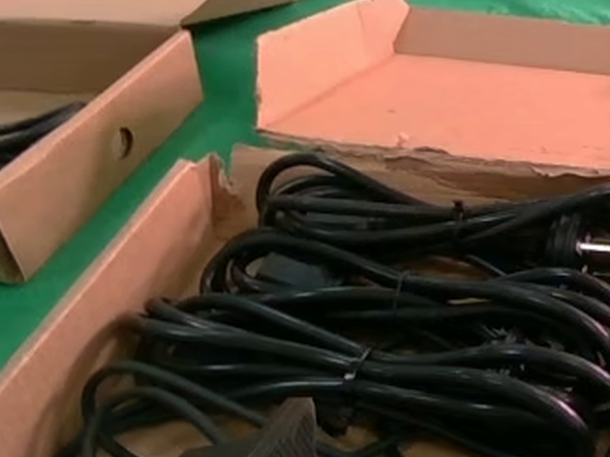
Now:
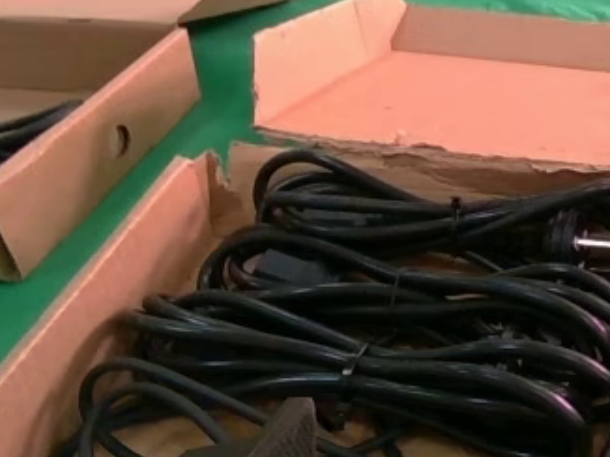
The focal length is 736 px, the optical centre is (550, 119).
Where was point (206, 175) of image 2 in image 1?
[209, 178]
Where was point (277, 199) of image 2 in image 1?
[280, 202]
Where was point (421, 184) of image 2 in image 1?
[424, 188]
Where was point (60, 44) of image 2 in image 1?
[63, 46]
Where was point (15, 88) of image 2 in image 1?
[18, 90]
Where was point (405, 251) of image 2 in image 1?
[407, 255]
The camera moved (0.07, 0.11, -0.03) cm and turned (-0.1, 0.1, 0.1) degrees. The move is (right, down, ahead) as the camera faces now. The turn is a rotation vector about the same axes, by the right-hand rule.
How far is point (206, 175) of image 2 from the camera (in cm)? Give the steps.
Same point in image 1: (209, 178)
Lens distortion: small
Corrected for the turn = (209, 178) rotated by (0.1, -0.1, -0.1) degrees = (208, 177)
Shift in x = 208 − 206 = 2 px, too small to triangulate
Depth by eye ≈ 35.9 cm
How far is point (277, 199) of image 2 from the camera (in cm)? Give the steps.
Same point in image 1: (280, 202)
Lens distortion: small
Corrected for the turn = (280, 202) rotated by (0.1, -0.1, -0.1) degrees = (279, 201)
Shift in x = 279 − 277 = 2 px, too small to triangulate
Depth by eye ≈ 34.8 cm
